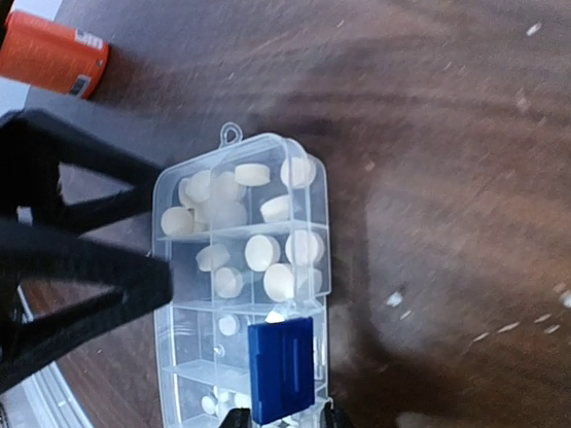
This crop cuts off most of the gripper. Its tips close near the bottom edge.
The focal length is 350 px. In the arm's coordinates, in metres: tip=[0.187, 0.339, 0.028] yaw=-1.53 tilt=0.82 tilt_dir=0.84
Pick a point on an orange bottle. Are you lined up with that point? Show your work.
Orange bottle: pixel (50, 56)
Where the gripper would land if lowered straight down: (296, 417)
Offset right in the picture ~ -0.171 m
Offset up in the picture ~ 0.197 m
Picture right, in the arm's axes = (cos(yaw), sin(yaw)) = (cos(-1.53), sin(-1.53)) = (0.041, -0.999)
Picture up, in the arm's axes = (-sin(yaw), cos(yaw)) = (0.999, 0.041)
Move = offset right * picture right + offset up * picture up = -0.171 * (0.041, -0.999) + 0.197 * (0.999, 0.041) = (0.190, 0.179) m
New position = tip + move = (0.187, 0.339) + (0.190, 0.179) = (0.377, 0.518) m
Distance to move = sqrt(0.190**2 + 0.179**2) = 0.261 m
Lined up (within 0.02 m)? 0.261 >= 0.02, so no
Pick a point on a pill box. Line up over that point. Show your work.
Pill box: pixel (201, 354)
Where the gripper would land if lowered straight down: (296, 417)
Offset right in the picture ~ -0.045 m
Offset up in the picture ~ 0.014 m
Picture right, in the arm's axes = (cos(yaw), sin(yaw)) = (cos(-1.53), sin(-1.53)) = (0.041, -0.999)
Picture up, in the arm's axes = (-sin(yaw), cos(yaw)) = (0.999, 0.041)
Move = offset right * picture right + offset up * picture up = -0.045 * (0.041, -0.999) + 0.014 * (0.999, 0.041) = (0.012, 0.046) m
New position = tip + move = (0.187, 0.339) + (0.012, 0.046) = (0.199, 0.385) m
Distance to move = sqrt(0.012**2 + 0.046**2) = 0.048 m
Lined up already (within 0.02 m)? 0.048 >= 0.02, so no
